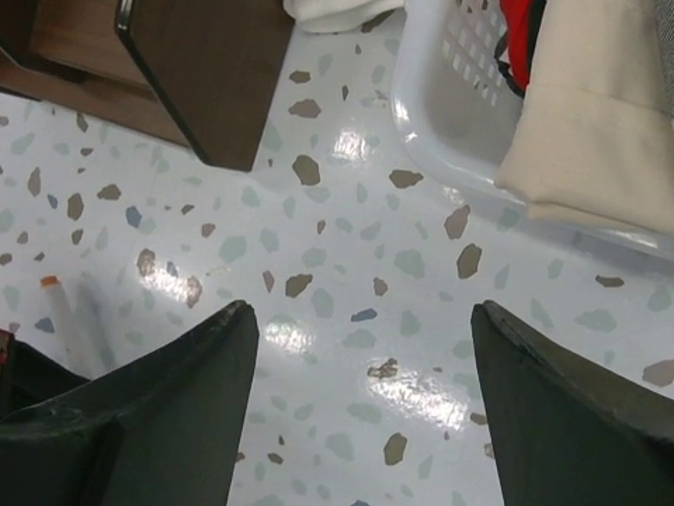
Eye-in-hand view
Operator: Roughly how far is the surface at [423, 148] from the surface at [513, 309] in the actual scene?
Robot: Approximately 13.3 cm
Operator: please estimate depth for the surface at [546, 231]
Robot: Approximately 29.8 cm
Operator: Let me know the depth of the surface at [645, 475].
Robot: Approximately 5.5 cm
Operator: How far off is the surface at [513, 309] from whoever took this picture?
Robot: Approximately 30.4 cm
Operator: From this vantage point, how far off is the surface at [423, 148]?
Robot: Approximately 21.4 cm
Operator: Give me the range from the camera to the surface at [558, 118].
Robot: Approximately 17.6 cm
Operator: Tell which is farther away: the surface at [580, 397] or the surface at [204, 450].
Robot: The surface at [204, 450]
